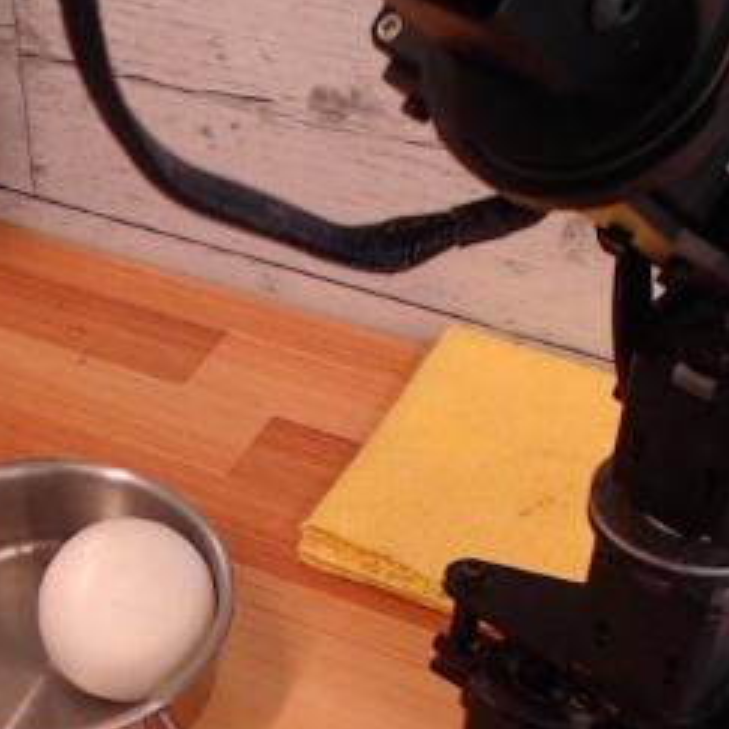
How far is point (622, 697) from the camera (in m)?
0.37
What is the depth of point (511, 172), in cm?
24.6
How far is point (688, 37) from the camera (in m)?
0.23
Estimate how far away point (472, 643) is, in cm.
41.0
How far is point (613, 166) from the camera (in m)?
0.24
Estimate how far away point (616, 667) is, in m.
0.37
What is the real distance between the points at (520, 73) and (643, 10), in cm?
1.6
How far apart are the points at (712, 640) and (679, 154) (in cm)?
13.7
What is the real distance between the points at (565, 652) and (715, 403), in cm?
7.9
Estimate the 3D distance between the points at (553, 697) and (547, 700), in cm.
0.2
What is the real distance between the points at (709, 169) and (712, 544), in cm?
9.1
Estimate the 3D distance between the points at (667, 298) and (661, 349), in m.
0.02
